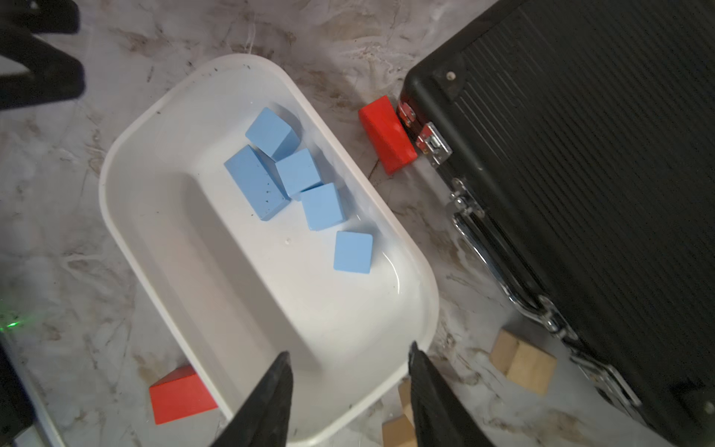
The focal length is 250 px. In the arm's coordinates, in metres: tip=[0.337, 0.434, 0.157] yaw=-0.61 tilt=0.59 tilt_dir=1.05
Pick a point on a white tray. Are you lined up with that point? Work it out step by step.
White tray: pixel (249, 294)
Spot straight below the gripper: (362, 301)
Gap right in the image: about -0.104 m
Gap up in the image: about 0.005 m
Image right, in the arm's axes = (cos(yaw), sin(yaw)) = (cos(-0.61), sin(-0.61)) = (0.820, -0.573)
Image up, in the arm's axes = (-sin(yaw), cos(yaw)) = (0.573, 0.820)
Move = gap right * image right + gap up * image up = -0.104 * (0.820, -0.573) + 0.005 * (0.573, 0.820) = (-0.082, 0.064) m
New position = tip + move = (0.337, 0.434) + (-0.082, 0.064) = (0.255, 0.498) m
Length of the move = sqrt((-0.082)^2 + 0.064^2) = 0.104 m
Lined up (within 0.02 m)? 0.104 >= 0.02, so no
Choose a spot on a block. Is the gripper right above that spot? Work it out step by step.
Block: pixel (261, 190)
Spot straight below the gripper: (362, 301)
Gap right in the image: about -0.090 m
Gap up in the image: about 0.092 m
Image right, in the arm's axes = (cos(yaw), sin(yaw)) = (cos(-0.61), sin(-0.61)) = (0.820, -0.573)
Image up, in the arm's axes = (-sin(yaw), cos(yaw)) = (0.573, 0.820)
Move = gap right * image right + gap up * image up = -0.090 * (0.820, -0.573) + 0.092 * (0.573, 0.820) = (-0.021, 0.127) m
New position = tip + move = (0.337, 0.434) + (-0.021, 0.127) = (0.316, 0.561) m
Length of the move = sqrt((-0.021)^2 + 0.127^2) = 0.129 m
Lined up (within 0.02 m)? 0.129 >= 0.02, so no
